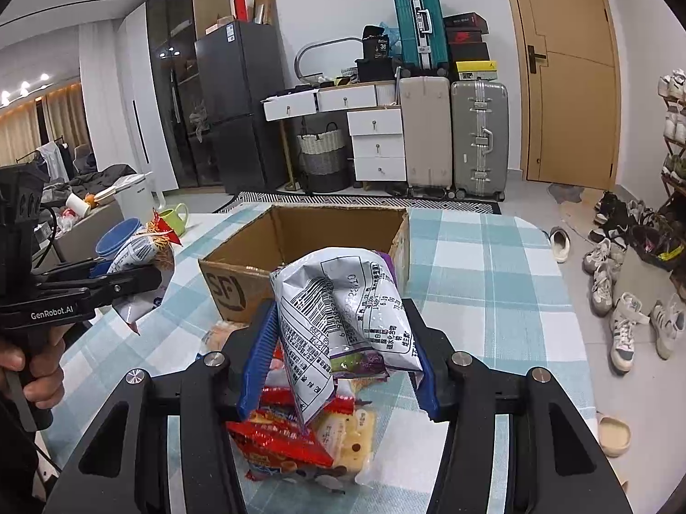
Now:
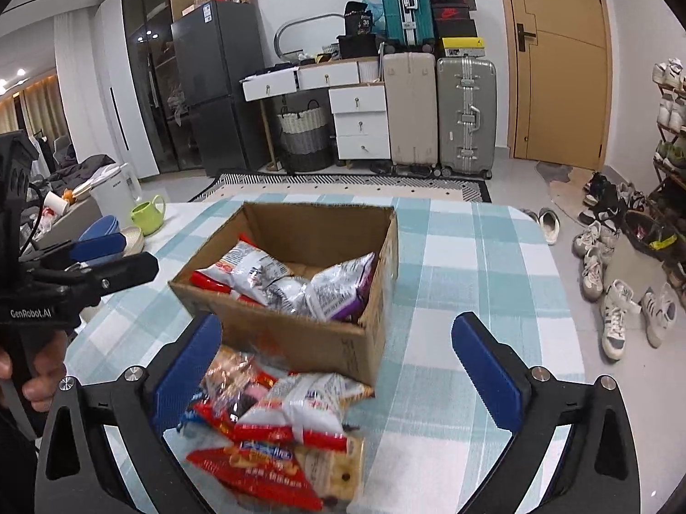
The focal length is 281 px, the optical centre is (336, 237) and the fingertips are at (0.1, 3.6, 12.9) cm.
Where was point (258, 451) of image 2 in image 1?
[274, 413]
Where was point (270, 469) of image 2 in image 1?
[284, 427]
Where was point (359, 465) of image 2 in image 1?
[369, 437]
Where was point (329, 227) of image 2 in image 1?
[347, 226]
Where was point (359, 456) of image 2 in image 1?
[370, 428]
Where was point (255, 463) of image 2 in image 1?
[271, 421]
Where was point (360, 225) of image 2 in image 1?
[375, 223]
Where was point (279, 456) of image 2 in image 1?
[293, 420]
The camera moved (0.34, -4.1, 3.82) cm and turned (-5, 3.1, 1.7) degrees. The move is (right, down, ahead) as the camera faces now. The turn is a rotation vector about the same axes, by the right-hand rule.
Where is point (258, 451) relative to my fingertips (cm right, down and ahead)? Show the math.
Match in image 1: (274, 413)
Lens distortion: too large to triangulate
Estimated depth: about 17.6 cm
Right of the camera: about -6.5 cm
Down from the camera: about 17.7 cm
Offset = (right, down, depth) - fingertips = (-6.5, 17.7, 17.6) - (0.1, 3.6, 12.9) = (-6.6, 14.1, 4.7) cm
Would closing now pinch that exact spot? no
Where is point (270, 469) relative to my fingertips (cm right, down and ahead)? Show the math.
Match in image 1: (284, 427)
Lens distortion: too large to triangulate
Estimated depth: about 15.6 cm
Right of the camera: about -5.1 cm
Down from the camera: about 17.7 cm
Offset = (right, down, depth) - fingertips = (-5.1, 17.7, 15.6) - (0.1, 3.6, 12.9) = (-5.2, 14.1, 2.7) cm
Would closing now pinch that exact spot? no
